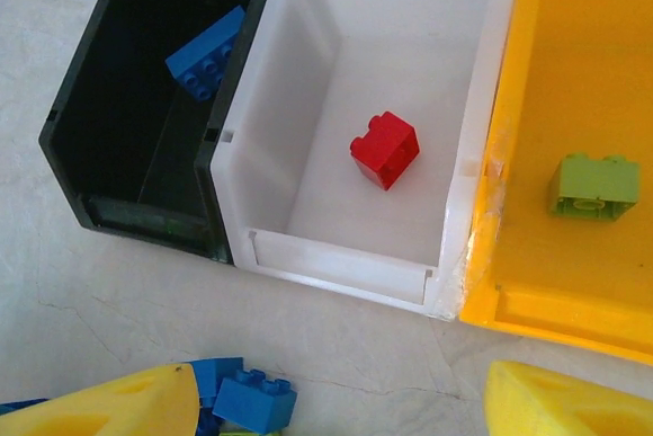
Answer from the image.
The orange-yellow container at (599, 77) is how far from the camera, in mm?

Roughly 243 millimeters from the viewpoint.

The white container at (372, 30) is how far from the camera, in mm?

Roughly 291 millimeters from the viewpoint.

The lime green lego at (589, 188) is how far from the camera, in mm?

Roughly 200 millimeters from the viewpoint.

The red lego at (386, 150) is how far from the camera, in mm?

Roughly 236 millimeters from the viewpoint.

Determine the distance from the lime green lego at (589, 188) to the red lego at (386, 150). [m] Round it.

Around 0.10 meters, point to point.

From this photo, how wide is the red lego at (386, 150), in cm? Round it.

It measures about 3 centimeters.

